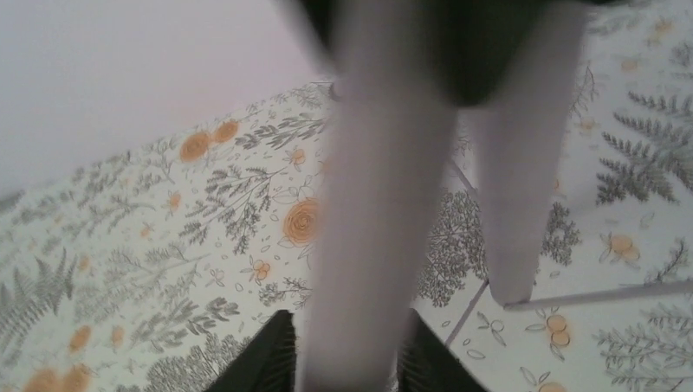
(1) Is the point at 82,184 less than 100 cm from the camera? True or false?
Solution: true
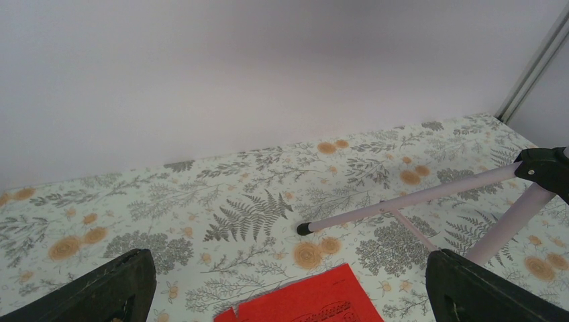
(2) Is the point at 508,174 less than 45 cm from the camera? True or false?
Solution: true
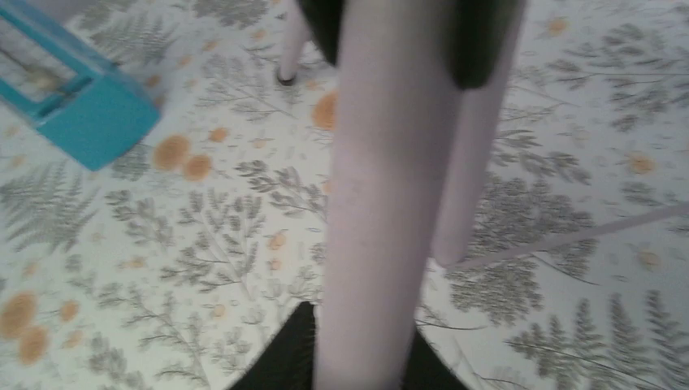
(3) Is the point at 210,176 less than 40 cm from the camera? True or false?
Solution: true
